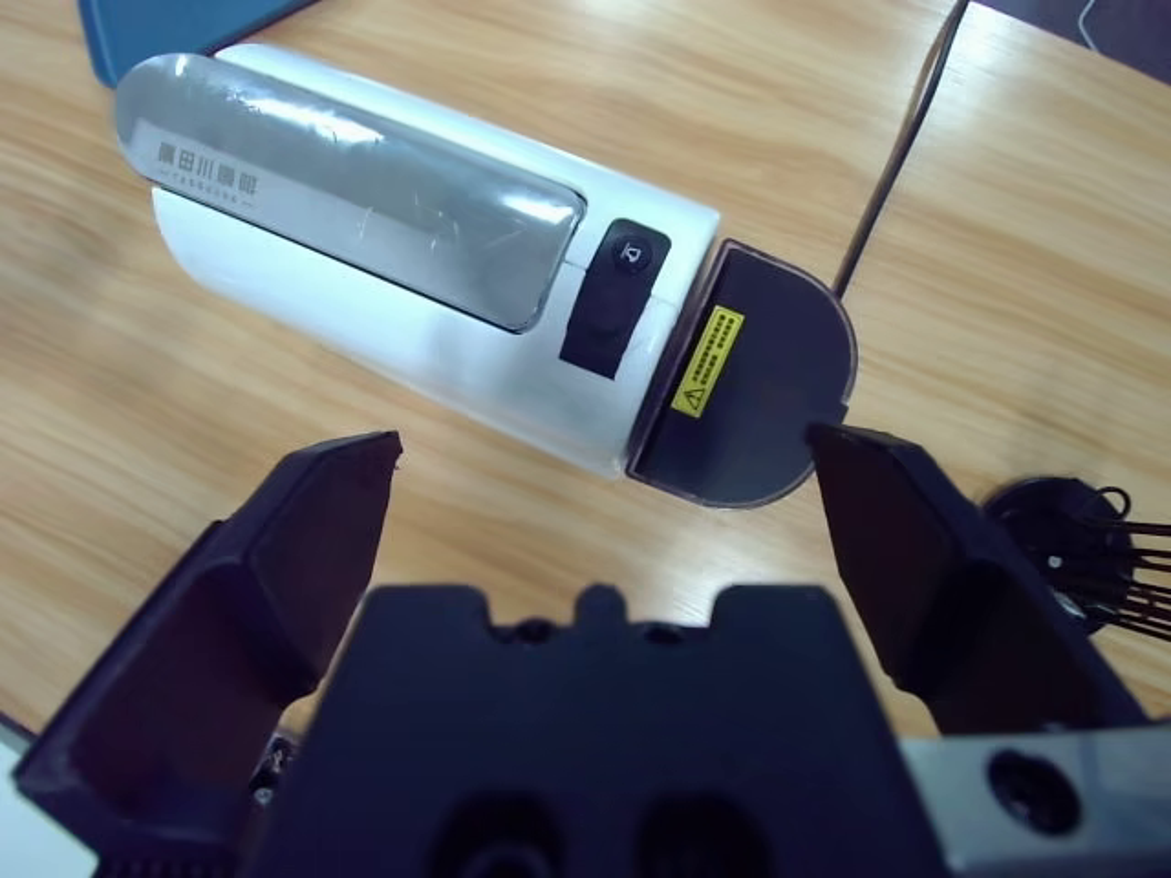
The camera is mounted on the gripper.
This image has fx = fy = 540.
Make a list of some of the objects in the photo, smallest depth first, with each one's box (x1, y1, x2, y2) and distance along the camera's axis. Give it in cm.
1. white cylindrical appliance: [117, 44, 856, 505]; 17.1 cm
2. black round cable holder: [983, 477, 1171, 642]; 35.0 cm

